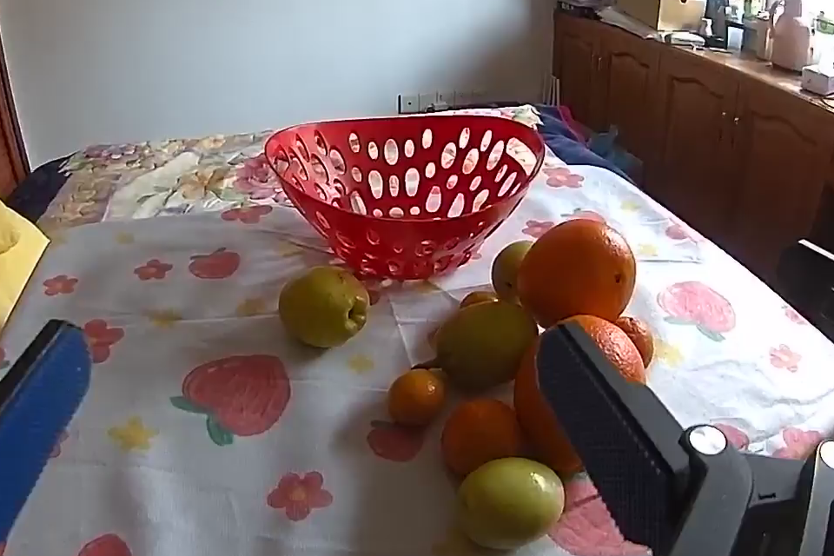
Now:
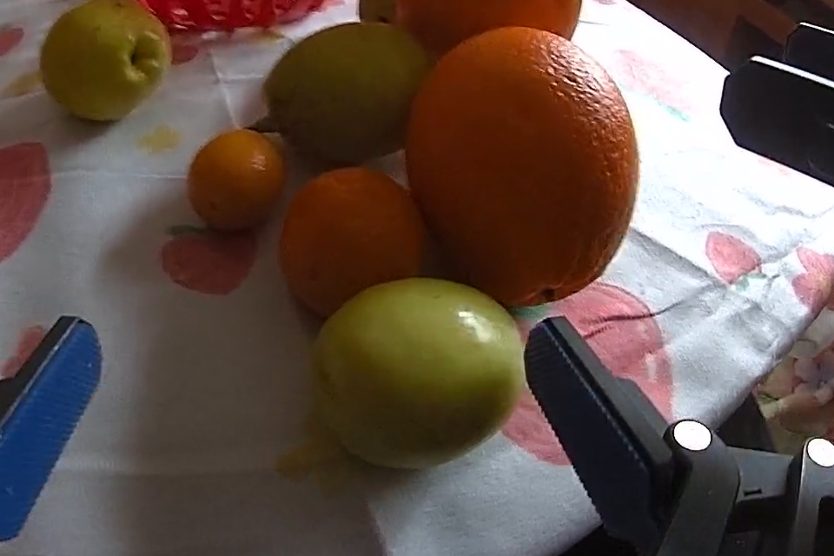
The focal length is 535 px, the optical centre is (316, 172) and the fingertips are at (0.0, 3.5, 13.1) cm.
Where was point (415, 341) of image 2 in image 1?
[509, 486]
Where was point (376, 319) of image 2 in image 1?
[491, 476]
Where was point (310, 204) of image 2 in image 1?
[461, 418]
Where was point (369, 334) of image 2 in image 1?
[487, 483]
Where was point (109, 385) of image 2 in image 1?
[336, 507]
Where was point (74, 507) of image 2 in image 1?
out of view
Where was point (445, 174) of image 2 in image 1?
[534, 402]
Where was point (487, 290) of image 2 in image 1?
[549, 464]
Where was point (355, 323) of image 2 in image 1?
[480, 478]
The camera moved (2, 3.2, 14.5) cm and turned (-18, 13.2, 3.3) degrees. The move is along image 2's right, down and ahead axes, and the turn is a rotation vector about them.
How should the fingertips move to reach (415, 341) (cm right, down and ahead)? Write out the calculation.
Same point in image 1: (509, 486)
Lens distortion: too large to triangulate
Depth ≈ 11.3 cm
Right of the camera ≈ 2.2 cm
Down from the camera ≈ 3.7 cm
From the fingertips = (right, down, depth) - fingertips = (2.2, 3.7, 11.3) - (0.0, 3.5, 13.1) = (2.2, 0.2, -1.8) cm
If I closed now, would that point be between the fingertips? maybe
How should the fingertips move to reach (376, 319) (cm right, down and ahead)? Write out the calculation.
Same point in image 1: (491, 476)
Lens distortion: too large to triangulate
Depth ≈ 11.8 cm
Right of the camera = (x - centre x) * depth / focal length = (376 - 316) * 11.8 / 535 = 1.3 cm
Down from the camera = (y - centre y) * depth / focal length = (319 - 172) * 11.8 / 535 = 3.2 cm
From the fingertips = (right, down, depth) - fingertips = (1.3, 3.2, 11.8) - (0.0, 3.5, 13.1) = (1.3, -0.3, -1.3) cm
If I closed now, would that point be between the fingertips? yes
